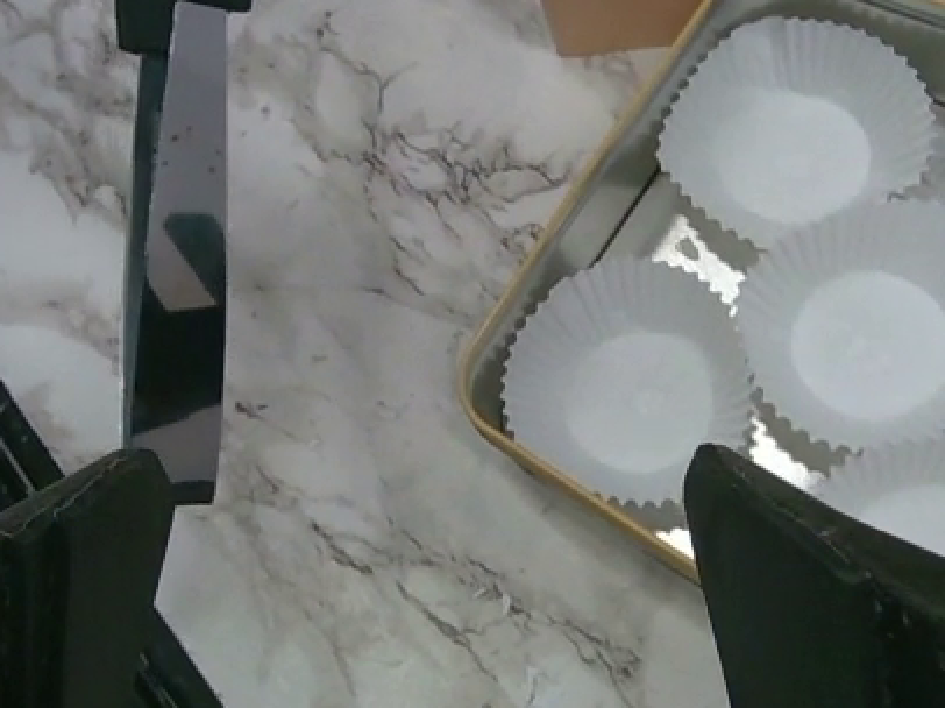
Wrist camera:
To remove the white paper cup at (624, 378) from the shot by discarding one half, right or left, which half goes?
Right

Looking at a transparency of this image from its reverse side, is the white paper cup to the right or left?
Left

